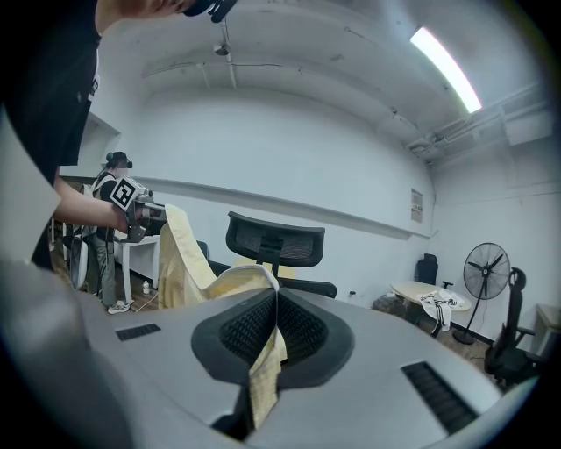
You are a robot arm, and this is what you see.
chair position in the image - x=275, y=240
